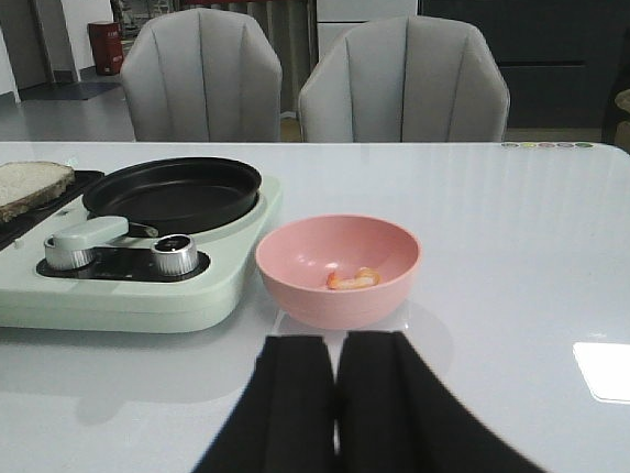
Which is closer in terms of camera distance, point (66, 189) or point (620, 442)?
point (620, 442)

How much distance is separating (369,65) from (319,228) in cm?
91.6

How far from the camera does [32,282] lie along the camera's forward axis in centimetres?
40.2

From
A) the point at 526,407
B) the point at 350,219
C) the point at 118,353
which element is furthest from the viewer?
the point at 350,219

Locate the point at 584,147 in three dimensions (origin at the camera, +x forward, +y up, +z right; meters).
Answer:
(0.828, 0.136, 0.413)

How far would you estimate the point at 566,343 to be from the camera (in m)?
0.408

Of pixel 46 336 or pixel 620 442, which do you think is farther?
pixel 46 336

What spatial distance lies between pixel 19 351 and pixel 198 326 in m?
0.145

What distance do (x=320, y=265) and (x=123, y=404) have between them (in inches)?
7.61

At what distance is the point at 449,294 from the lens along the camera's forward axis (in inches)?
18.70

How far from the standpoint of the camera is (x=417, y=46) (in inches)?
50.43

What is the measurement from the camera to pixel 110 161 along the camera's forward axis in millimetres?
854

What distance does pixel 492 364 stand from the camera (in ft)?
1.281

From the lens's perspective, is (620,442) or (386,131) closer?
(620,442)

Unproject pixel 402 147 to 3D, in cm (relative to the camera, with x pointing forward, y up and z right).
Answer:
(87.2, 14.3, 14.2)

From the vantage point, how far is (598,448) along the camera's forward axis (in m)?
0.320

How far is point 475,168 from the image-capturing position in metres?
0.766

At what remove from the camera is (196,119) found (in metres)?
1.777

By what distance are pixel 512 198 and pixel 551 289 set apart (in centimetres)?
21.3

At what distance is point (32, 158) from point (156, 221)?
0.539 m

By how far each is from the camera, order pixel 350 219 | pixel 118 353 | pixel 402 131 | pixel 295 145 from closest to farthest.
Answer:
pixel 118 353
pixel 350 219
pixel 295 145
pixel 402 131

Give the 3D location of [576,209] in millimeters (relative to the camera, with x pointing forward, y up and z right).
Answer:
(627, 31, 303)

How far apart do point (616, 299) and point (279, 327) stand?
28.4 cm
